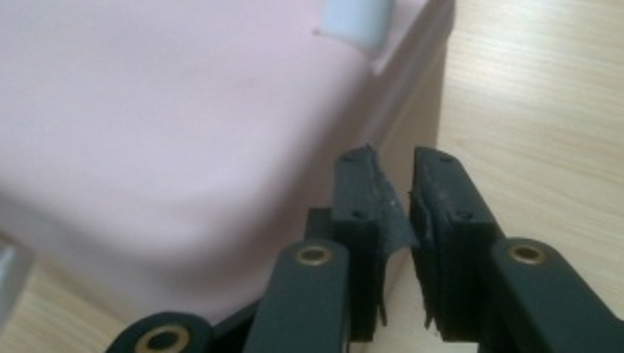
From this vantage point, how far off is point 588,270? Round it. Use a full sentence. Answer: The distance from the camera to point 588,270 is 22 cm.
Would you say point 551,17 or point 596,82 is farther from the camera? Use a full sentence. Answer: Seen from the camera, of point 551,17 and point 596,82 the further one is point 551,17.
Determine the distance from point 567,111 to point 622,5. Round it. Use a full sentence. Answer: The straight-line distance between point 567,111 and point 622,5 is 16 cm.
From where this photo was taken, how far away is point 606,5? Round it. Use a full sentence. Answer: Point 606,5 appears at a camera distance of 36 cm.
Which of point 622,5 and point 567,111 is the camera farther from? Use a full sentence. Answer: Between point 622,5 and point 567,111, the one lying at greater depth is point 622,5.
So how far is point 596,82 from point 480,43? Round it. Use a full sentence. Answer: The real-world distance between point 596,82 and point 480,43 is approximately 9 cm.
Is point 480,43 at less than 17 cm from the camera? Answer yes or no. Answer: no
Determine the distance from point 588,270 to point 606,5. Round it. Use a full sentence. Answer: Point 588,270 and point 606,5 sit about 27 cm from each other.
